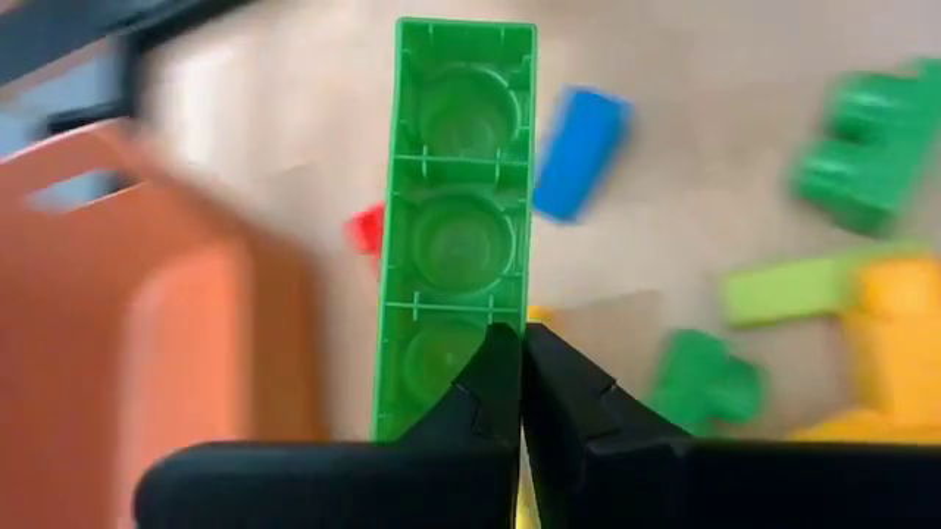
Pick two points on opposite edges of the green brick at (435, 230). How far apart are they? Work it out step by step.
True size ~ 3.4 cm
Edges: (385, 228), (528, 236)
Size in pixels = sqrt((528 - 385)**2 + (236 - 228)**2) = 143 px
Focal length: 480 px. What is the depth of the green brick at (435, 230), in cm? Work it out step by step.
Distance = focal length * true size / size in pixels = 480 * 3.4 / 143 = 11.4 cm
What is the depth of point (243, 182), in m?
0.329
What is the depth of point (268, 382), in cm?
21.2
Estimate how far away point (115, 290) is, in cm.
31.3
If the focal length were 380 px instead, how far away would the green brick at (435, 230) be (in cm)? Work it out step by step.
Distance = focal length * true size / size in pixels = 380 * 3.4 / 143 = 9.0 cm
